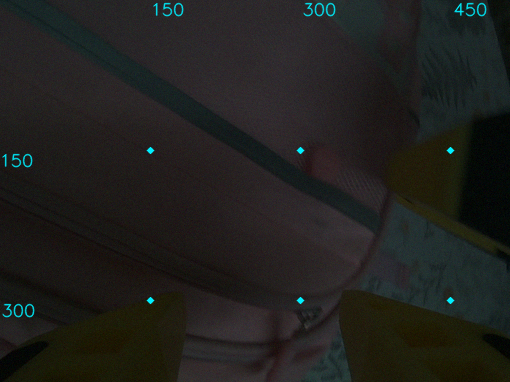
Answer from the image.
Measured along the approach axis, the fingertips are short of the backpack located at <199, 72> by 0.07 metres.
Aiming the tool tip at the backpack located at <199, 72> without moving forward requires 0.03 metres to the left and 0.06 metres up.
